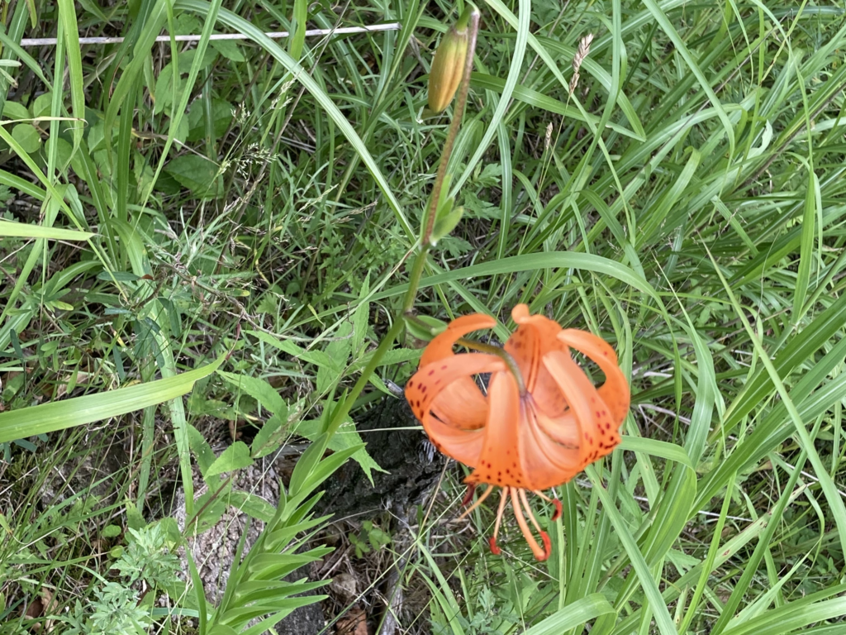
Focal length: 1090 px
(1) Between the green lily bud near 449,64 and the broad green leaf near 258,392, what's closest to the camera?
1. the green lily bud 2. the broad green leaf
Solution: 1
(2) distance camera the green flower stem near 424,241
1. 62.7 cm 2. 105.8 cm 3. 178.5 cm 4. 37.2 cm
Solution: 4
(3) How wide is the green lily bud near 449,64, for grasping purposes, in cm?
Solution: 1.2 cm
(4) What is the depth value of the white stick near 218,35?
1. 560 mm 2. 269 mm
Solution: 1
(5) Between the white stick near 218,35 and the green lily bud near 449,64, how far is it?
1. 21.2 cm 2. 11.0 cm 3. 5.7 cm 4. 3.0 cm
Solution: 1
